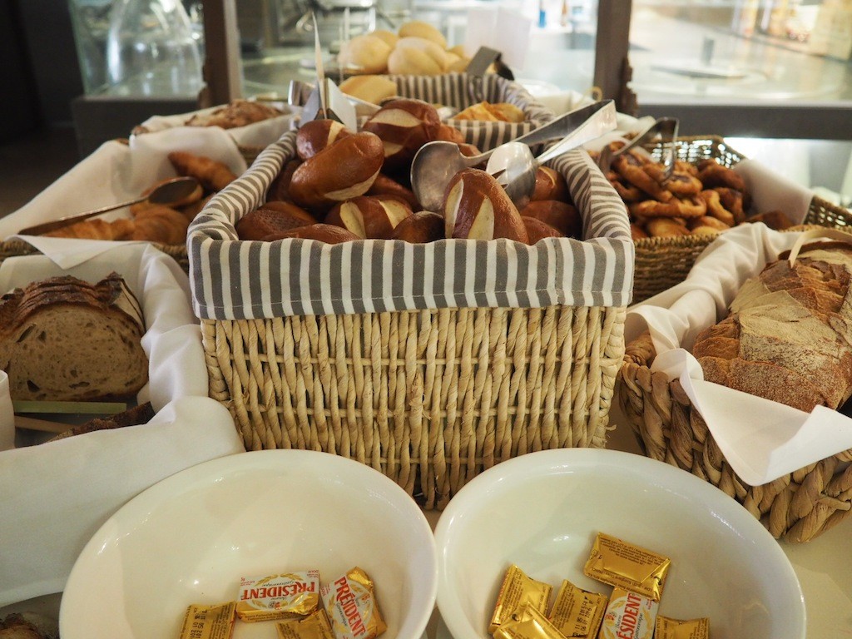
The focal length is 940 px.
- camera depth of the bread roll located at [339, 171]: 0.75 m
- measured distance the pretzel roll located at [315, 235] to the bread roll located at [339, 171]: 0.10 m
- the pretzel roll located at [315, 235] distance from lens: 0.67 m
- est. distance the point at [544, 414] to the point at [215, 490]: 0.24 m
